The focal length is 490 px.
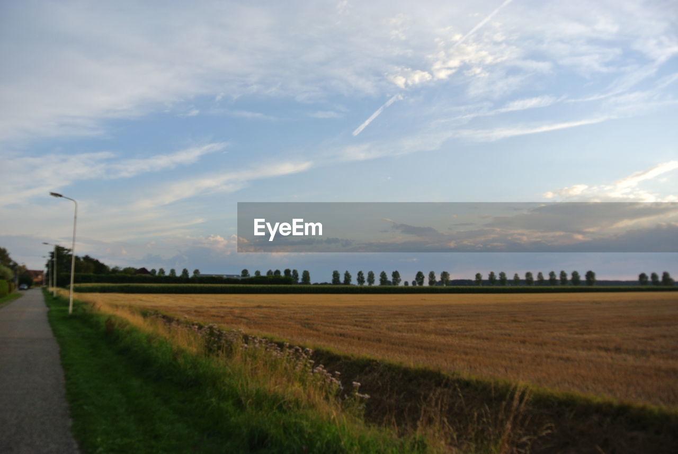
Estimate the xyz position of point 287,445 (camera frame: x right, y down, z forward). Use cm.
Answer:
(-67, 282, 632)

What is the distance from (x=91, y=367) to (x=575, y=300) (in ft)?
136

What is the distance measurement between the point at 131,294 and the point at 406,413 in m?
70.3

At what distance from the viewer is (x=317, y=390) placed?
8742 millimetres

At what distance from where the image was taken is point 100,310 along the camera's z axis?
27547 millimetres

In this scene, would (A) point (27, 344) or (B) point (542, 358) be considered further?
(A) point (27, 344)

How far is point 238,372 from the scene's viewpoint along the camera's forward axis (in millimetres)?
9906

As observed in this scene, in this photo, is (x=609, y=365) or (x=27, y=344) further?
(x=27, y=344)

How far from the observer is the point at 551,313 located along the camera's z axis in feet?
88.7

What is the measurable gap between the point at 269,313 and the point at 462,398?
24.6 m

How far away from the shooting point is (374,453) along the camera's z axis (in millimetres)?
5809

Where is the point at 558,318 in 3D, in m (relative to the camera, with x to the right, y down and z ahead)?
(10.56, 4.38, 23.53)

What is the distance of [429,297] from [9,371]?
56.7 meters

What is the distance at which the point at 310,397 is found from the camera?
8.39 meters

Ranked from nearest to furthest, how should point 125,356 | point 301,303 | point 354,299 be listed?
point 125,356 → point 301,303 → point 354,299

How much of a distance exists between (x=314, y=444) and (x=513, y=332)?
1439 cm

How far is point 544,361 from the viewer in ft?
39.0

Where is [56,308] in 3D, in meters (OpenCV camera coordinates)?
(-22.66, 6.54, 39.22)

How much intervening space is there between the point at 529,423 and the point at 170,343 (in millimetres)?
9585

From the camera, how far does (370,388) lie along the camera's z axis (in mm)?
10867

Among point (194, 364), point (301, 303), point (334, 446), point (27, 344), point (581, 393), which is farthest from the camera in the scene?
point (301, 303)

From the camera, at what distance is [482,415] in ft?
27.9

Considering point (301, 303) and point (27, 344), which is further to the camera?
point (301, 303)
